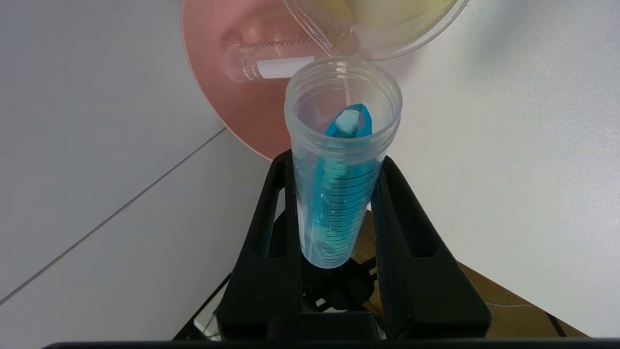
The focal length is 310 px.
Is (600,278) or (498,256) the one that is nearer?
(600,278)

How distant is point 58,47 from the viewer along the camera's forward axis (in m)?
0.22

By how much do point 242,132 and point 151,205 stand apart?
0.599ft

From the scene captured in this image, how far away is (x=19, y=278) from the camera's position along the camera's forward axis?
0.914ft

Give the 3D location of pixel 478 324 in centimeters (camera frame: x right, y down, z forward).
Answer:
(3.5, 3.1, 6.3)

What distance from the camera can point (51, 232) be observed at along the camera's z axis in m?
0.28

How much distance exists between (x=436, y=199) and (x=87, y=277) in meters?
0.38

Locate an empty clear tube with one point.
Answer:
[269,68]

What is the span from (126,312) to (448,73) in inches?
18.70

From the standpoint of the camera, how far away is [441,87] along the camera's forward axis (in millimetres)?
230

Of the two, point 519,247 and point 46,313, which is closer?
point 519,247

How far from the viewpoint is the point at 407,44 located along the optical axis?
0.11 metres

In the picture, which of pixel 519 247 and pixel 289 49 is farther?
pixel 519 247

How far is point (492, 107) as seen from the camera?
0.22m

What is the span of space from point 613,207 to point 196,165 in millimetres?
414

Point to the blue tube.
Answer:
(341, 164)

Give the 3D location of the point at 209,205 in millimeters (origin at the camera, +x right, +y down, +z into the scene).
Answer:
(-151, 51, 484)

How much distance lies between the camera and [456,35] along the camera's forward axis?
20.2cm

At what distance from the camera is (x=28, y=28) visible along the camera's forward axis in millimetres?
204
